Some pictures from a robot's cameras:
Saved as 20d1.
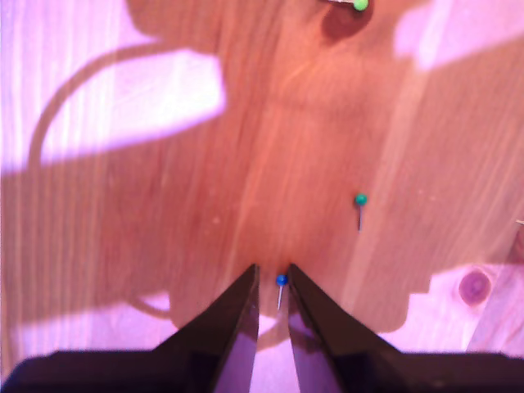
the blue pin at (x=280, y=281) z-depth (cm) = 13.1
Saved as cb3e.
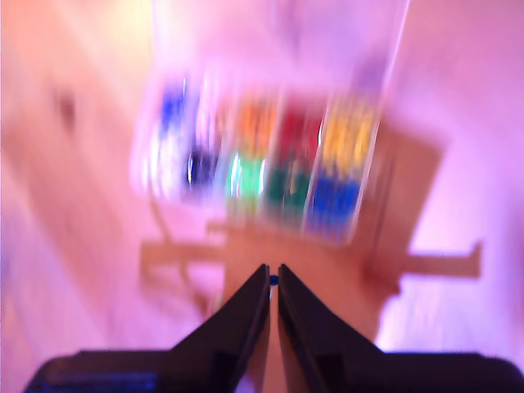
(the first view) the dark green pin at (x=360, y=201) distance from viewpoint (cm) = 12.2
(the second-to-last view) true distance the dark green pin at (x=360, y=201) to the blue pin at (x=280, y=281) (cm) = 4.0
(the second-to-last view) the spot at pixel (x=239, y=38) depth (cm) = 11.0
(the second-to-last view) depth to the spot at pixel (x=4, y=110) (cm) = 11.6
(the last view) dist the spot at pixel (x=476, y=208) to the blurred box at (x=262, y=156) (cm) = 11.4
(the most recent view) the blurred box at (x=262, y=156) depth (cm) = 20.1
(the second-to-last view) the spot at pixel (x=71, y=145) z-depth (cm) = 11.9
